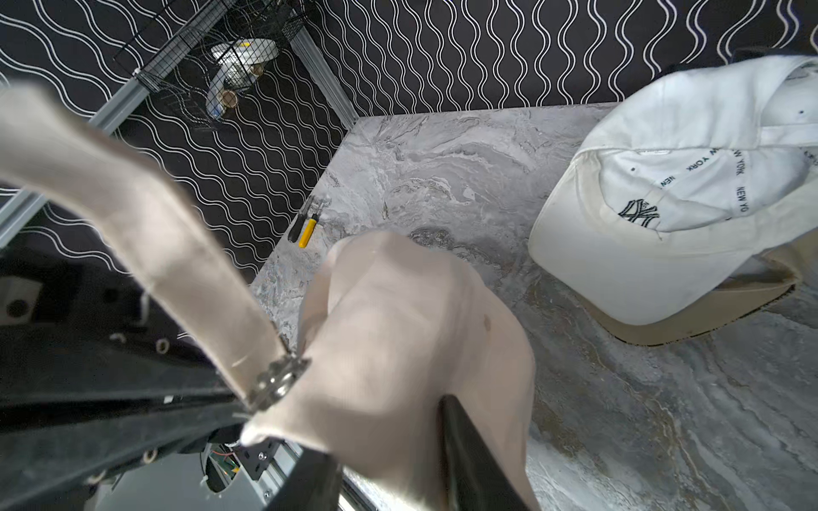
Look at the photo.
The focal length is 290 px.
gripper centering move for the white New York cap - 0.30m to the right, 0.01m up
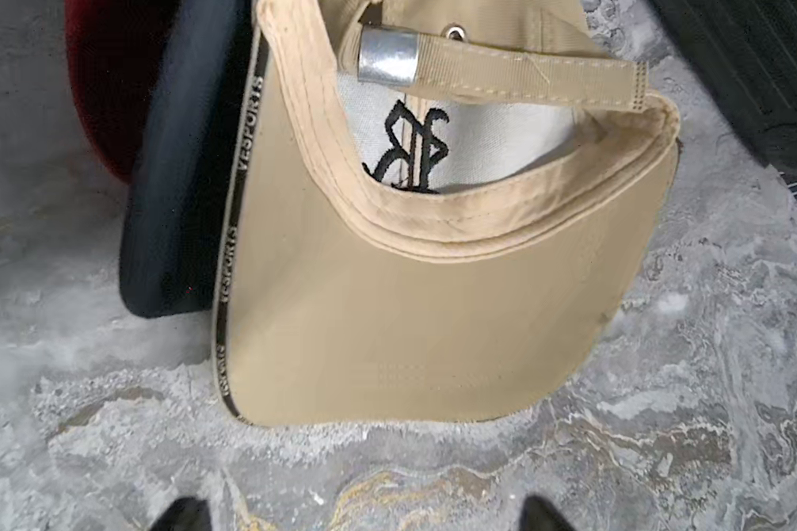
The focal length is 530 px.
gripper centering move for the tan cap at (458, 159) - 0.04m to the right, 0.01m up
